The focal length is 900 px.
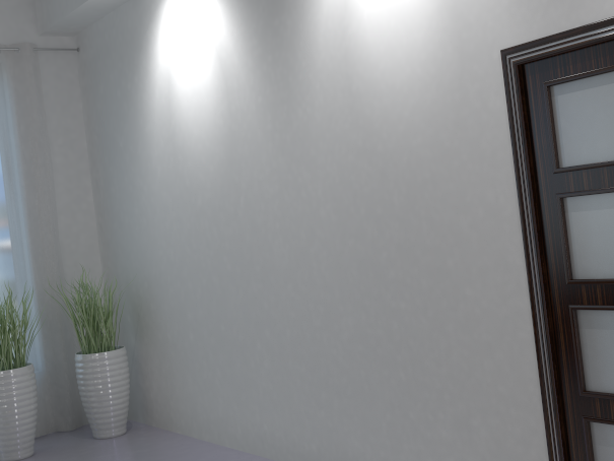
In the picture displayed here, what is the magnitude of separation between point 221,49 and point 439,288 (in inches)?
89.3

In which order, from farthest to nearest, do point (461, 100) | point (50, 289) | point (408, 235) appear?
1. point (50, 289)
2. point (408, 235)
3. point (461, 100)

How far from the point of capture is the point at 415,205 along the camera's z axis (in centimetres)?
429

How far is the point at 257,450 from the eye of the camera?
5.73 m

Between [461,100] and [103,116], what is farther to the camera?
[103,116]

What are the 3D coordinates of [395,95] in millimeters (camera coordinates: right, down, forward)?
(424, -646, 4323)

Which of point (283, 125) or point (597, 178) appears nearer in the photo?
point (597, 178)

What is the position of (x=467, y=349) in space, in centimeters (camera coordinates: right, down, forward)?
(73, 54, 411)

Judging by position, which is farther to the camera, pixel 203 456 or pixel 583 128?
pixel 203 456

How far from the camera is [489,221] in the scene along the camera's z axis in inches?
154

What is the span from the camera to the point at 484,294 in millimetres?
3984

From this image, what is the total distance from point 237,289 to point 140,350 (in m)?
1.67

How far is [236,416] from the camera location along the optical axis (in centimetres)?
590

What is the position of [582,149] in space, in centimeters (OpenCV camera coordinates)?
(107, -32, 353)

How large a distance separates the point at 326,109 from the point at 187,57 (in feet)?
5.10

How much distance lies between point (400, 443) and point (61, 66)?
4.50 metres

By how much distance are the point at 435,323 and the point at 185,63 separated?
2715 millimetres

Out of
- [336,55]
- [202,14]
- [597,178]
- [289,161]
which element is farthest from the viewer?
[202,14]

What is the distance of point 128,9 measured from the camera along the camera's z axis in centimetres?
659

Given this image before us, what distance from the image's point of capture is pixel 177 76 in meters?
6.09

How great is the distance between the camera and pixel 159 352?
6.75 metres

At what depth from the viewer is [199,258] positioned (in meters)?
6.09

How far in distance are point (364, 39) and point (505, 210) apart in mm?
1204
